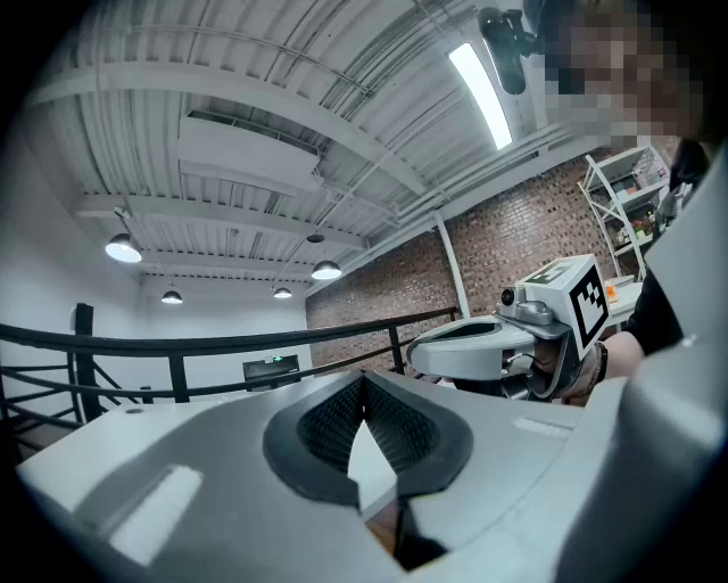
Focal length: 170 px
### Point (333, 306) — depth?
534.8 cm

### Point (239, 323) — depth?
495.0 cm

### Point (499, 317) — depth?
15.7 cm

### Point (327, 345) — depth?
551.1 cm

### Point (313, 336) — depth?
99.1 cm

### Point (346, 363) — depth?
113.1 cm

